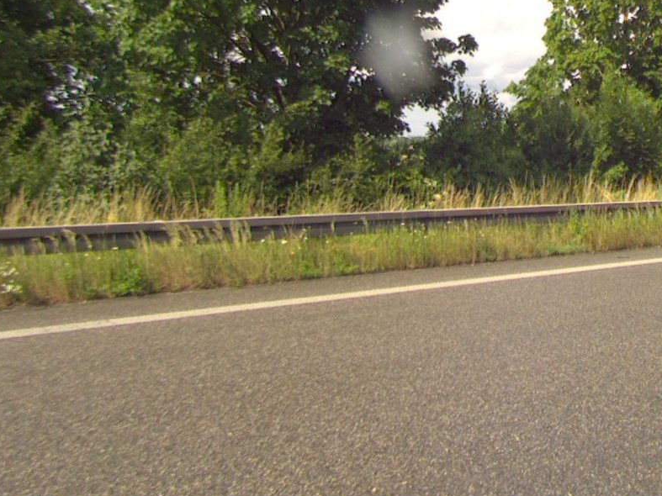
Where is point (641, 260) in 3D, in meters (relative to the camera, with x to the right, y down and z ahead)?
(4.44, 0.21, 11.53)

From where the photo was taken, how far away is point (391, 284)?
10.0 metres

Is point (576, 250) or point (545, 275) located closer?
point (545, 275)

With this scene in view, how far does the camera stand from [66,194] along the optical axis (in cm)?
1308

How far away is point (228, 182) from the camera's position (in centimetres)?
1356

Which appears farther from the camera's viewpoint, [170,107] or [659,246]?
[170,107]

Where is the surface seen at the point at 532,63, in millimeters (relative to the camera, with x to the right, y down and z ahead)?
(7042, -6236, 28498)

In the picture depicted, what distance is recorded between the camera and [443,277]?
34.2 ft

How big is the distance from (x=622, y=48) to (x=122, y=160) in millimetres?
20390

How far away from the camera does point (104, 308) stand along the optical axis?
8791 mm

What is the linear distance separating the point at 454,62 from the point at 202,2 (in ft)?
16.0

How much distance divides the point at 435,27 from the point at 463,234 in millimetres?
4419

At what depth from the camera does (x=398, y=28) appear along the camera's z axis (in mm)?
14720

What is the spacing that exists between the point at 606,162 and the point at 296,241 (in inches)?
413

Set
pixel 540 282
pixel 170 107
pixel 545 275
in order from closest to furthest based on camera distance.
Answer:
pixel 540 282, pixel 545 275, pixel 170 107

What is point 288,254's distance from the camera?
1078 centimetres

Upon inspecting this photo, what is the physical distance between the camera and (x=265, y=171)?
13.9 m

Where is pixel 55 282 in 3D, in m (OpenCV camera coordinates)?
(-2.77, 0.31, 9.46)

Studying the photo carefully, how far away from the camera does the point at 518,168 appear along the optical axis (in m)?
18.4

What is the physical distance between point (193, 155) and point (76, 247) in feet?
12.9

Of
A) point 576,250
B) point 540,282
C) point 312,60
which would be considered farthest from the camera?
point 312,60

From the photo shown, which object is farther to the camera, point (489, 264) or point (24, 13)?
point (24, 13)

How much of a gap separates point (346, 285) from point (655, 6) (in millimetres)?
20605
